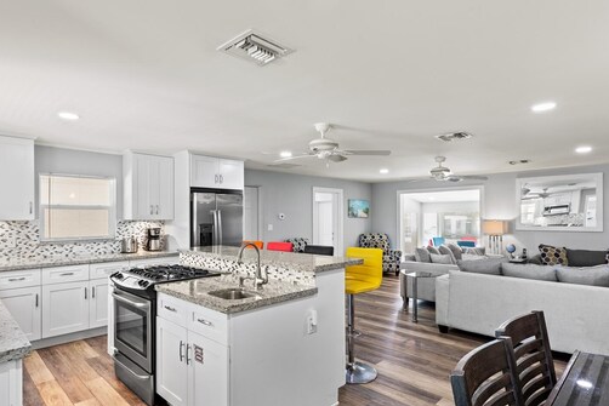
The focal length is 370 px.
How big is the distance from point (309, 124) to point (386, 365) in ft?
7.93

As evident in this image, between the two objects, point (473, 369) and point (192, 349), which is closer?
point (473, 369)

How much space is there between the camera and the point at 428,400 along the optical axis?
110 inches

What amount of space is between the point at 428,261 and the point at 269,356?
4.08m

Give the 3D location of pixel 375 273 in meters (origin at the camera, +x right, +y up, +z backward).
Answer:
(0.62, -0.63, -3.29)

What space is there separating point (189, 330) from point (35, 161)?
3.44 meters

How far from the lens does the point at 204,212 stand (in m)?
5.06

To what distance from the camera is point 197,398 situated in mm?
2238

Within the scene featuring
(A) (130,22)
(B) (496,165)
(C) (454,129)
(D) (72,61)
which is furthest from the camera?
(B) (496,165)

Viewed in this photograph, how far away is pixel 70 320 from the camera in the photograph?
393 cm

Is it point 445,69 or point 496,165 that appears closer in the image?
point 445,69

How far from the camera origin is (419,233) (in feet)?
33.5

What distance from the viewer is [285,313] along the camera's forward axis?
7.78ft

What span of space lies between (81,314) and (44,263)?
72 centimetres

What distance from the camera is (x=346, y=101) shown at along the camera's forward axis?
2971 millimetres

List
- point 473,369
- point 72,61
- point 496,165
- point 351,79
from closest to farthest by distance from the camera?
1. point 473,369
2. point 72,61
3. point 351,79
4. point 496,165

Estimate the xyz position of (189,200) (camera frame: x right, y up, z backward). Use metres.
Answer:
(-1.57, 0.03, -4.93)

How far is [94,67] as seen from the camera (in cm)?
223

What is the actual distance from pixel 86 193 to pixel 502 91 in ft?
15.6

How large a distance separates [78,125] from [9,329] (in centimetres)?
262

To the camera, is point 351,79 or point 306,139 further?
point 306,139

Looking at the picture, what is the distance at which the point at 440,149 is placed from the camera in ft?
16.5

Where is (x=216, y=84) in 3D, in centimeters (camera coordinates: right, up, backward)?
(-61, 82, -254)
